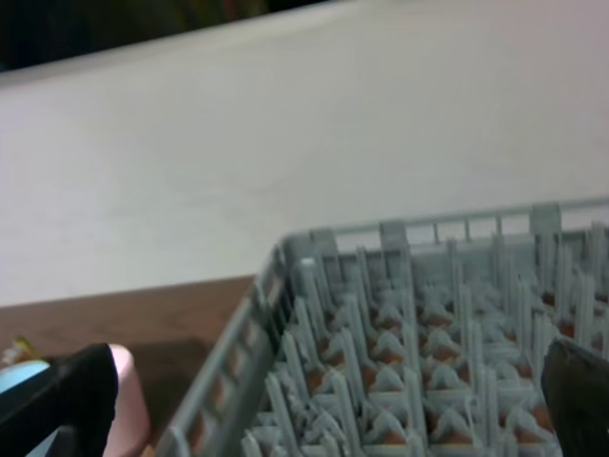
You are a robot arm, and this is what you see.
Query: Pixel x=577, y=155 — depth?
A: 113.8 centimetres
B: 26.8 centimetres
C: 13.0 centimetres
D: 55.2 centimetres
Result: D: 55.2 centimetres
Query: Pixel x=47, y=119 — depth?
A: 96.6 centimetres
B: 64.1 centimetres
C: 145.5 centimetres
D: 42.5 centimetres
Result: B: 64.1 centimetres
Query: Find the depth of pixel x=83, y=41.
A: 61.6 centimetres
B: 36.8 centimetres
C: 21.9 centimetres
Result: A: 61.6 centimetres
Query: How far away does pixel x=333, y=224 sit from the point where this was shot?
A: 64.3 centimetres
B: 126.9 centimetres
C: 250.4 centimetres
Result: A: 64.3 centimetres
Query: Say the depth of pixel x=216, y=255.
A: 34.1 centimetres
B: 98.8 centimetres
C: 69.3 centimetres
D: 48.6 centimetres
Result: C: 69.3 centimetres
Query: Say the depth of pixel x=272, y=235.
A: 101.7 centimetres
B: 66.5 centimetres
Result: B: 66.5 centimetres
